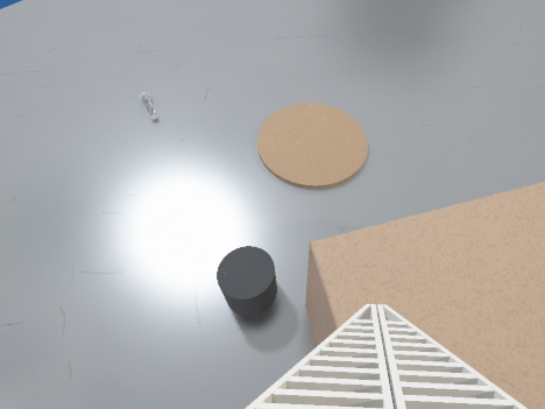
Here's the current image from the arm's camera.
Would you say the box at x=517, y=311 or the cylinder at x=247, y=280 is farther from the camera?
cylinder

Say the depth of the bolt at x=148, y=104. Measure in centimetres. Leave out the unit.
33.2

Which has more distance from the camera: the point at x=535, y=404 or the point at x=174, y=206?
point at x=174, y=206

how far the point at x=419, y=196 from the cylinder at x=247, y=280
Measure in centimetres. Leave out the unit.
15.0

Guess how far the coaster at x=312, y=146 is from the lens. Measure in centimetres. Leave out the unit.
30.3

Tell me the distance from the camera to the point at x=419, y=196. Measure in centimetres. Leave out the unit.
27.4

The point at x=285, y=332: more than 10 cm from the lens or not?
Yes.

